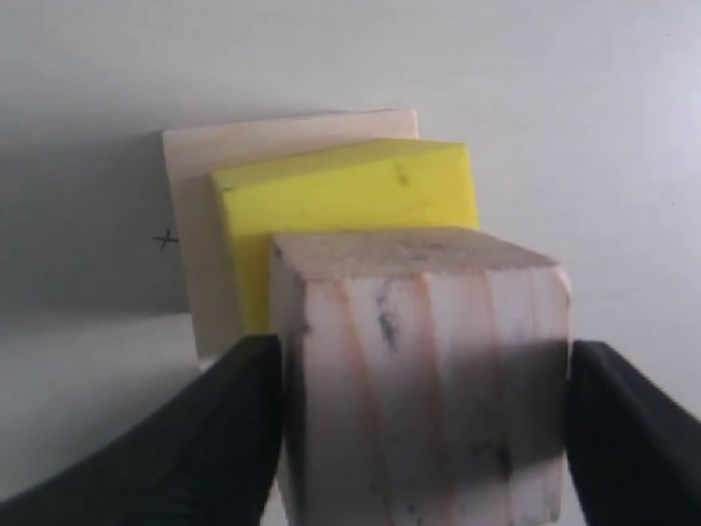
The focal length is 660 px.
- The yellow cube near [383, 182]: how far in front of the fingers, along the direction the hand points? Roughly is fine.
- 47 mm
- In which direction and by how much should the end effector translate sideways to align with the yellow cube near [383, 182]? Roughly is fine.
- left: 11 mm
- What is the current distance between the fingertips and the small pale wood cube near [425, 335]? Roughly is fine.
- 18 mm
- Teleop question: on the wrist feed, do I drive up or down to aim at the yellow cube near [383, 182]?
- up
